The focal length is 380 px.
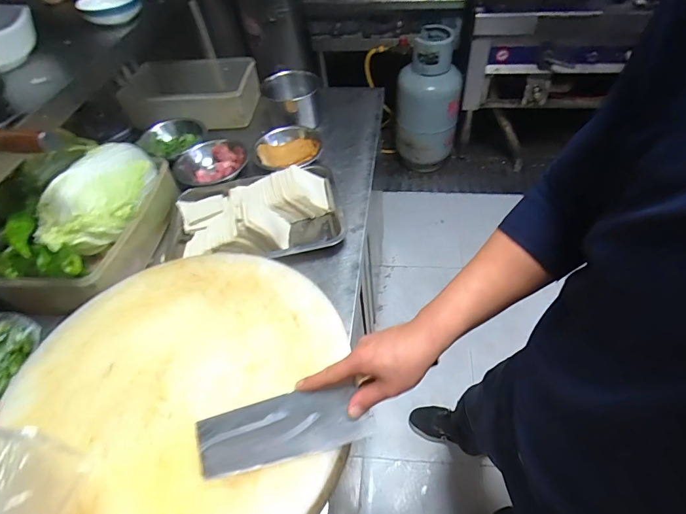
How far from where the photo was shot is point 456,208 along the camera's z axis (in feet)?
6.44

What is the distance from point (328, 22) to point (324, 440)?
2.08m

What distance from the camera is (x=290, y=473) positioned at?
17.73 inches

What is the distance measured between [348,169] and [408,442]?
90.2 cm

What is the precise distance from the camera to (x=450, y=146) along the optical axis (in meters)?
2.04

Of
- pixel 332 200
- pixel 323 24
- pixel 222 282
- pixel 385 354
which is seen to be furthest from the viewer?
pixel 323 24

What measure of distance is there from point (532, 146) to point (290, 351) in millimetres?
2024

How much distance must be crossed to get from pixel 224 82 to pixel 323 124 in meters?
0.39

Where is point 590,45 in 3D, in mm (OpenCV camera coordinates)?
(1101, -939, 1614)

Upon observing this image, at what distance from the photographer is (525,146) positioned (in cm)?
206.5

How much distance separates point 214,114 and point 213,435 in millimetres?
840

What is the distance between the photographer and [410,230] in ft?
6.18

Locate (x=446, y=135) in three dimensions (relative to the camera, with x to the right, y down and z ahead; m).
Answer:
(0.547, -0.638, 1.965)

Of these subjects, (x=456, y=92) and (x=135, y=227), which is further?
(x=456, y=92)

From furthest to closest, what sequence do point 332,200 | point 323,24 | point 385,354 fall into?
point 323,24 → point 332,200 → point 385,354

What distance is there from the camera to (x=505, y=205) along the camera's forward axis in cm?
188.4

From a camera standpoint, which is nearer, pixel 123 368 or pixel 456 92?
pixel 123 368

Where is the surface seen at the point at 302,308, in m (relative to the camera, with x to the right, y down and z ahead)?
(-0.059, 0.079, 0.592)

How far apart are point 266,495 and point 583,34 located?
6.647 ft

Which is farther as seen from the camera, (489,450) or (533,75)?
(533,75)

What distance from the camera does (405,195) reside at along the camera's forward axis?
2.04 meters

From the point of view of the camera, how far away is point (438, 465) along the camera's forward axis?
1.20 m

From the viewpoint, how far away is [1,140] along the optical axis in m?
0.55
